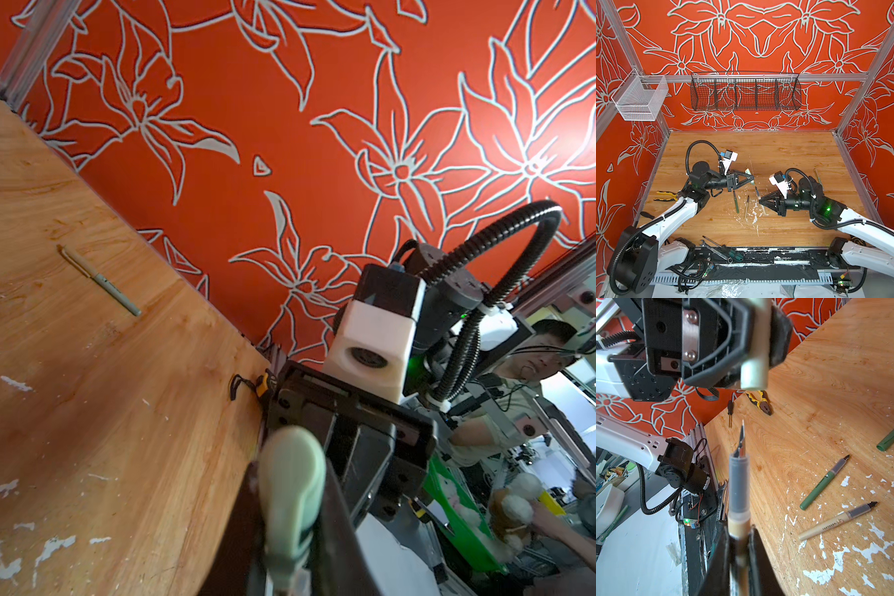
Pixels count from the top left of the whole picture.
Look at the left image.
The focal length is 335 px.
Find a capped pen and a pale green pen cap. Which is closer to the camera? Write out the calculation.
Capped pen: pixel (98, 279), depth ≈ 49.2 cm
Pale green pen cap: pixel (290, 495), depth ≈ 6.6 cm
Depths: 6.6 < 49.2
Answer: pale green pen cap
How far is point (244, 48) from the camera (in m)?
0.618
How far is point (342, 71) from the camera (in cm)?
61.8
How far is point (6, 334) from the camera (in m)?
0.348
